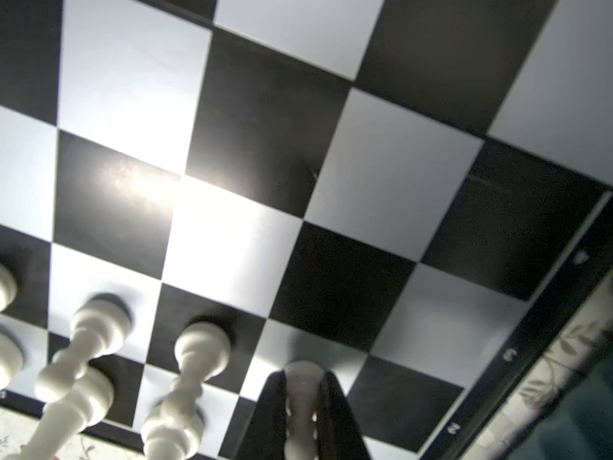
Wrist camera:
Operator: The white pawn @ (100,323) closer than 0.078 m to the fingertips? Yes or no?
Robot: Yes
